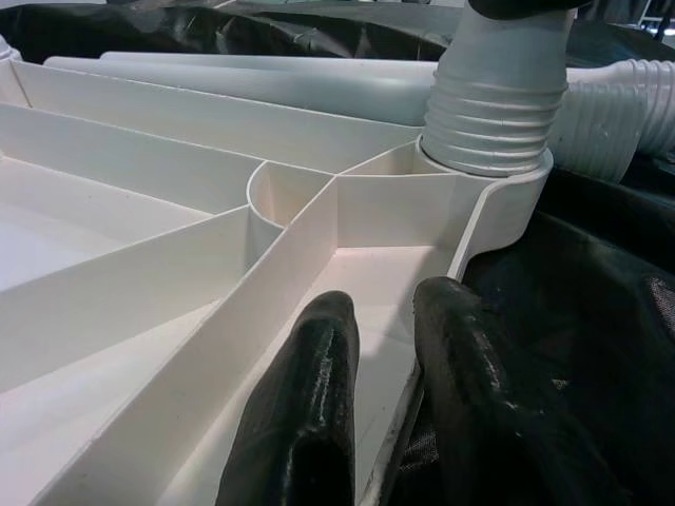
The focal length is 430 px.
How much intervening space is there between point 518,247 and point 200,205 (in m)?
0.155

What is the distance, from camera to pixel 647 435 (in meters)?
0.118

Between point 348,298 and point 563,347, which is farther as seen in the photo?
point 563,347

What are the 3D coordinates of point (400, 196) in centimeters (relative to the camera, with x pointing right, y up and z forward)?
(2.5, 2.4, 18.2)

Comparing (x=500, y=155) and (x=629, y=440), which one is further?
(x=500, y=155)

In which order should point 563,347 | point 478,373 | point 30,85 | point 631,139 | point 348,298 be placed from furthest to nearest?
point 30,85 → point 631,139 → point 563,347 → point 348,298 → point 478,373

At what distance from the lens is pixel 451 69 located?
167mm

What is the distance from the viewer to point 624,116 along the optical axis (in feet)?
0.706

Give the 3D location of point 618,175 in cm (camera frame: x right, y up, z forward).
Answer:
(14.6, 4.1, 22.4)

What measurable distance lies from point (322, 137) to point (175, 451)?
0.169 m

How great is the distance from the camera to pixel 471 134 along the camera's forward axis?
0.554 ft

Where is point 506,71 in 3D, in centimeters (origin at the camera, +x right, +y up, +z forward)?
(6.0, 6.6, 15.5)

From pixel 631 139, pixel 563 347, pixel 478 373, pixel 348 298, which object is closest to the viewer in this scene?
pixel 478 373

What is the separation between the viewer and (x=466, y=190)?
171 mm

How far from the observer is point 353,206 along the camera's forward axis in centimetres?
18.7

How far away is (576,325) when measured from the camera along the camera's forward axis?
6.02 inches

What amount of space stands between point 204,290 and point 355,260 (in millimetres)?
65

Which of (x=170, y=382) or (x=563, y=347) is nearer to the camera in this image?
(x=170, y=382)

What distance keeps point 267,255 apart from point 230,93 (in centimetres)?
15.6

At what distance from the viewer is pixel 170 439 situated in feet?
0.352

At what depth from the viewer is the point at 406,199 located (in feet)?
0.598

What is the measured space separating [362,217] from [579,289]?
3.60 inches

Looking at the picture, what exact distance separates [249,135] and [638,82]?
20.5cm
